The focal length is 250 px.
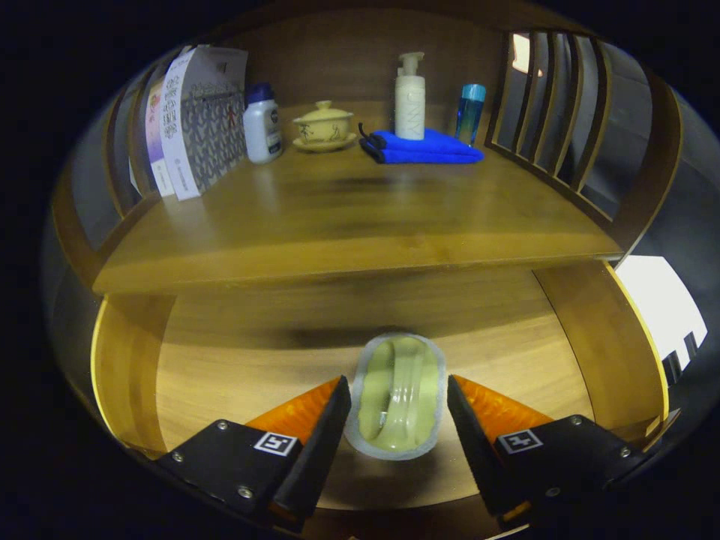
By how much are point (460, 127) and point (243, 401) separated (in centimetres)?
47.1

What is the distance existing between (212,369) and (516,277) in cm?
38.1

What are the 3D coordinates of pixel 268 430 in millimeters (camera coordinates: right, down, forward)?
(-43, 78, 78)

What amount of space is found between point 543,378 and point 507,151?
388mm

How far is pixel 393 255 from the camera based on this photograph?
137 millimetres

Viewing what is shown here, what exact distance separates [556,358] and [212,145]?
48.0 centimetres

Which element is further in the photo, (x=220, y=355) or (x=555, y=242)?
(x=220, y=355)

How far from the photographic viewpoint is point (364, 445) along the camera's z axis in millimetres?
131

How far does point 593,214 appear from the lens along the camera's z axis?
6.78 inches

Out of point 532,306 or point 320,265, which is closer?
point 320,265

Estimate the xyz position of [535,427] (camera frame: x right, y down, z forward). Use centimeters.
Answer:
(6.2, 6.7, 5.4)

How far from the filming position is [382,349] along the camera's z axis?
190 mm

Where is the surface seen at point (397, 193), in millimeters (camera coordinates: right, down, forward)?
(30, -73, 193)

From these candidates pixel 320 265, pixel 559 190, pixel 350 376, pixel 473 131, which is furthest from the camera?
pixel 473 131

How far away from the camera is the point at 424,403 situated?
152 millimetres

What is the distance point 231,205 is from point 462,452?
0.32m

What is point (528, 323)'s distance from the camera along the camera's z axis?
0.22 m

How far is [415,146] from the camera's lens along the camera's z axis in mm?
245

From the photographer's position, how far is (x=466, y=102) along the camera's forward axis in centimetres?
24.1

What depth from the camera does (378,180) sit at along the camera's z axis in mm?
214

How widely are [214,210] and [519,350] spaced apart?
338 millimetres

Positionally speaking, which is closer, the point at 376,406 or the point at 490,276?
the point at 376,406

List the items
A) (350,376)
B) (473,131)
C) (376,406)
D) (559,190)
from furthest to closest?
(473,131), (559,190), (350,376), (376,406)
